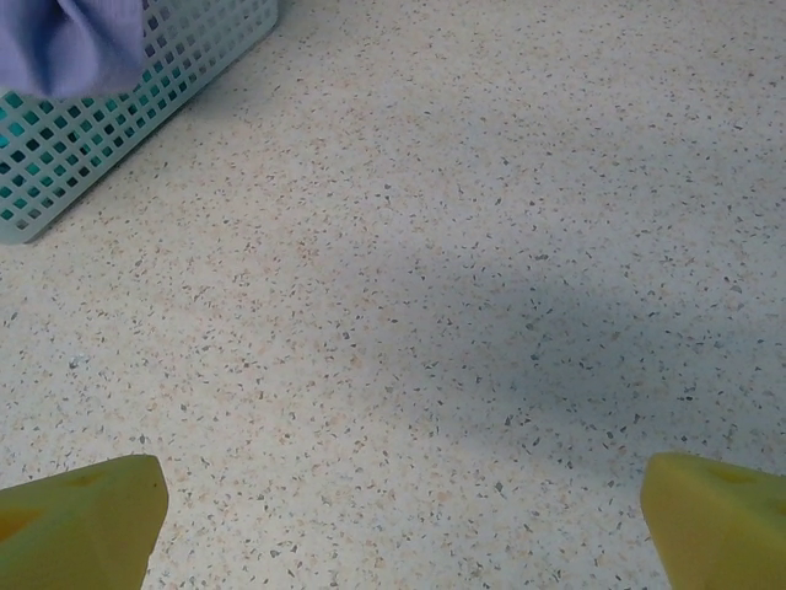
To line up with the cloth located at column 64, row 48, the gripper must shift left.
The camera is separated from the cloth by 24.8 cm.
